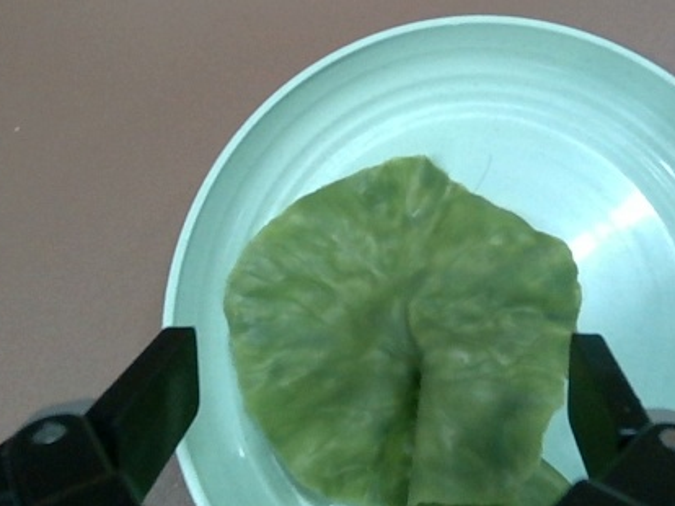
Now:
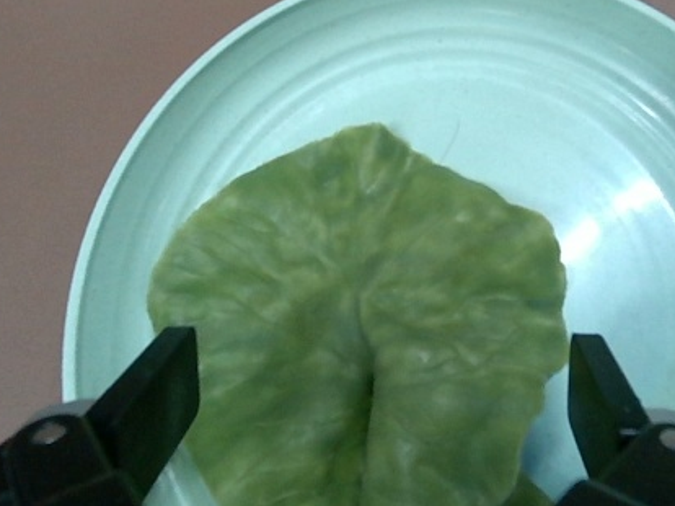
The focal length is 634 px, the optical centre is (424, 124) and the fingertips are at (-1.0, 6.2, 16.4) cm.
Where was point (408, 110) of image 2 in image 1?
[447, 144]
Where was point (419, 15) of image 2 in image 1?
[459, 62]
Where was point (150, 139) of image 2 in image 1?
[230, 164]
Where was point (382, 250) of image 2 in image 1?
[427, 266]
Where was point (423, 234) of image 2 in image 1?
[462, 254]
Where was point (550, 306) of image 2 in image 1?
[567, 318]
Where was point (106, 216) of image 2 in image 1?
[194, 229]
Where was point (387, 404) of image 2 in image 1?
[434, 396]
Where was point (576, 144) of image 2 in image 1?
[591, 179]
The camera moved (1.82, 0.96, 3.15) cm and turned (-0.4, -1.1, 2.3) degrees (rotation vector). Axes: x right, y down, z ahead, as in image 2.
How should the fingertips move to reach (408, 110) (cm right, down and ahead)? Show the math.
Same point in image 1: (447, 144)
Lens distortion: small
With the camera's turn undone = (447, 144) rotated by (0.4, 1.1, -2.3) degrees = (460, 138)
Shift in x = 460 - 408 = 52 px
Pixels from centre = 460 - 424 = 36 px
Depth = (focal length * move right - pixels from centre * move ahead) / shift = (634 * 1.82 - 36 * 3.15) / 52 = (1153.88 - 113.4) / 52 = 1040.48 / 52 = 20.0 cm
Right of the camera = (x - centre x) * depth / focal length = (408 - 424) * 20.0 / 634 = -0.5 cm
Down from the camera = (y - centre y) * depth / focal length = (110 - 124) * 20.0 / 634 = -0.4 cm
Offset = (right, down, depth) - fingertips = (-0.5, -0.4, 20.0) - (-1.0, 6.2, 16.4) = (0.5, -6.6, 3.6) cm
Would closing now pinch that exact spot? no
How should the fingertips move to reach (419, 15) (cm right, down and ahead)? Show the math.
Same point in image 1: (459, 62)
Lens distortion: small
With the camera's turn undone = (459, 62) rotated by (0.4, 1.1, -2.3) degrees = (469, 56)
Shift in x = 469 - 419 = 50 px
Pixels from centre = 469 - 424 = 45 px
Depth = (focal length * move right - pixels from centre * move ahead) / shift = (634 * 1.82 - 45 * 3.15) / 50 = (1153.88 - 141.75) / 50 = 1012.13 / 50 = 20.2 cm
Right of the camera = (x - centre x) * depth / focal length = (419 - 424) * 20.2 / 634 = -0.2 cm
Down from the camera = (y - centre y) * depth / focal length = (15 - 124) * 20.2 / 634 = -3.5 cm
Offset = (right, down, depth) - fingertips = (-0.2, -3.5, 20.2) - (-1.0, 6.2, 16.4) = (0.8, -9.7, 3.8) cm
Would closing now pinch that exact spot? no
